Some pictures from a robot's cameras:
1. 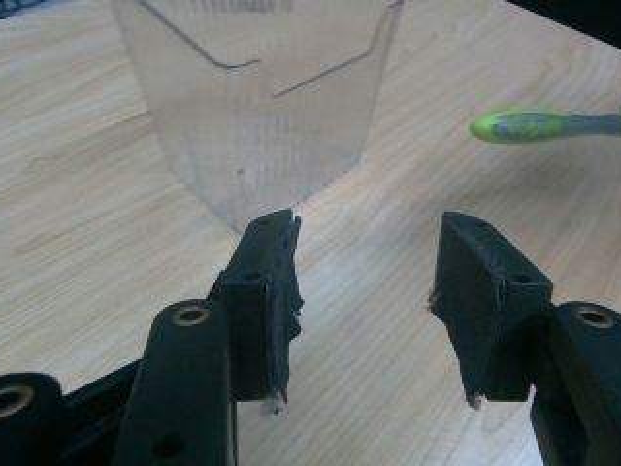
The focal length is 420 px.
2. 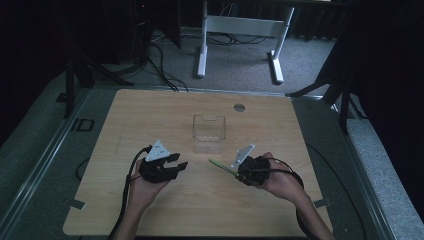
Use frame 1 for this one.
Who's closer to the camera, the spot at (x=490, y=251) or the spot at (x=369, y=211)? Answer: The spot at (x=490, y=251)
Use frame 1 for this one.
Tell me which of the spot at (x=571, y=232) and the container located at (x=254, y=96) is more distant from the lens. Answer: The spot at (x=571, y=232)
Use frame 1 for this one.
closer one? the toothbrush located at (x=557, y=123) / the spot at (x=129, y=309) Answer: The toothbrush located at (x=557, y=123)
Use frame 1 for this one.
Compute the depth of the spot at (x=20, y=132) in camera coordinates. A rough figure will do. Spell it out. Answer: Eleven inches
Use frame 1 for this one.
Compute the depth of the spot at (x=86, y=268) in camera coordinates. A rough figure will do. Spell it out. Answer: Nine inches
